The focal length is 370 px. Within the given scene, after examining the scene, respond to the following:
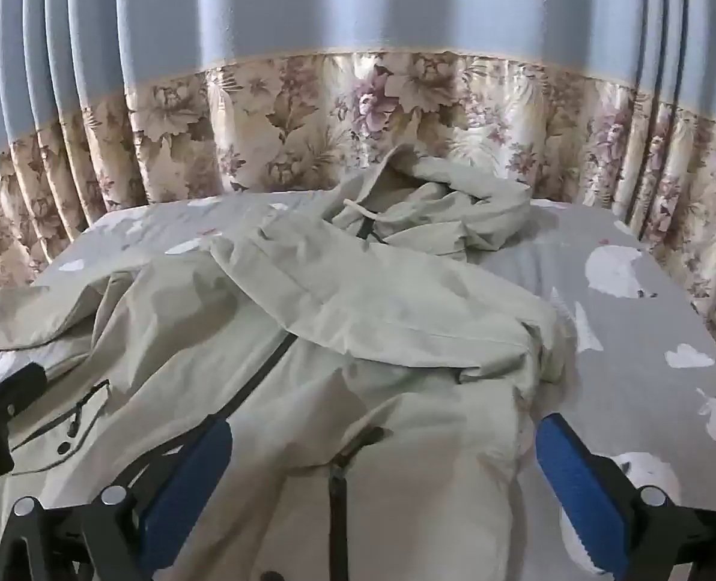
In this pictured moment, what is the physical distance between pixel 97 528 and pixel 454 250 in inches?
15.53

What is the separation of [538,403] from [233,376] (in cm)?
25.4

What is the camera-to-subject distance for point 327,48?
0.561 m

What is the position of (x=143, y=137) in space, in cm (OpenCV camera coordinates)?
(-42.2, -30.5, 59.7)

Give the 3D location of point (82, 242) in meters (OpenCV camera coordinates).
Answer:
(-0.536, -0.102, 0.571)

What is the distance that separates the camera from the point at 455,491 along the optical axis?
0.198 meters

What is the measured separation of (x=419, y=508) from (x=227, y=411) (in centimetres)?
15.9

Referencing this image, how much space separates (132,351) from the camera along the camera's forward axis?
30.4cm

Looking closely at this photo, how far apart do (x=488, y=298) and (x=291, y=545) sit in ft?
0.835

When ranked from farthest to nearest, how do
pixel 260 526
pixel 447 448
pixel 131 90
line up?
1. pixel 131 90
2. pixel 447 448
3. pixel 260 526

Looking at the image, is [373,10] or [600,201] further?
[600,201]

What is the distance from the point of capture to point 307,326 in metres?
0.318

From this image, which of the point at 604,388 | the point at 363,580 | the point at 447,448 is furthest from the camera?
the point at 604,388

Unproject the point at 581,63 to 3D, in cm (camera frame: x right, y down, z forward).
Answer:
(41.1, -44.4, 51.1)

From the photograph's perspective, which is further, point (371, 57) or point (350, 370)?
point (371, 57)

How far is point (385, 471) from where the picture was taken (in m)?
0.219

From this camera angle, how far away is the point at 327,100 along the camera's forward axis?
25.27 inches

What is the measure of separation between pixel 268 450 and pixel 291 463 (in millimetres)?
17

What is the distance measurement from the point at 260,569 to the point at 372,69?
2.145 feet

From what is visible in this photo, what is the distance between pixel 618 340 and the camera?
0.306 m

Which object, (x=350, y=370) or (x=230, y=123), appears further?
(x=230, y=123)

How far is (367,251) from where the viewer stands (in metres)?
0.400

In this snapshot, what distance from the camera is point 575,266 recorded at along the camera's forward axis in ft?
1.347
